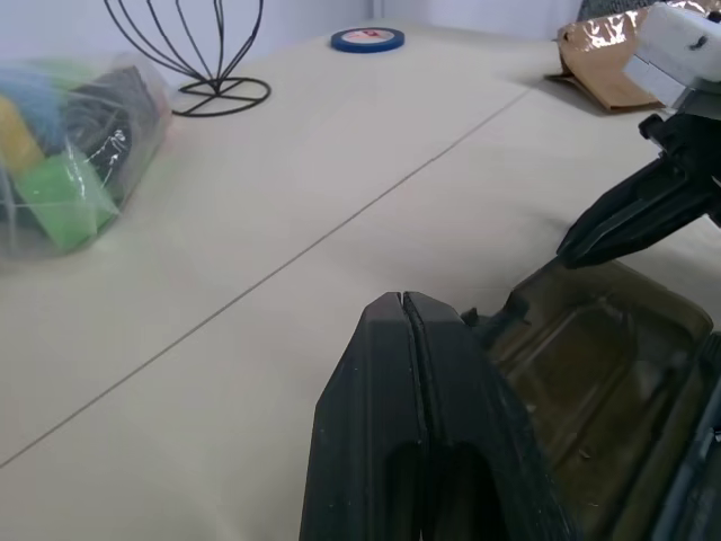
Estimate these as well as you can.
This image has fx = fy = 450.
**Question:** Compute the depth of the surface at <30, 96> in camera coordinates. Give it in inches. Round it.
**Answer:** 12 inches

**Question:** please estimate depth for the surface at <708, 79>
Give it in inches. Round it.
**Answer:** 6 inches

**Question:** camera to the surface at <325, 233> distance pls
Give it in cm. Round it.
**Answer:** 31 centimetres

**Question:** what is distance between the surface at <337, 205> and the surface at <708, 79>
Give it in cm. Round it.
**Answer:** 23 centimetres

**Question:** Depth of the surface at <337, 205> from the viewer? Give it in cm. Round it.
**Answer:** 34 centimetres

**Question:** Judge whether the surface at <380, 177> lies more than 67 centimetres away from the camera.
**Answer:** No

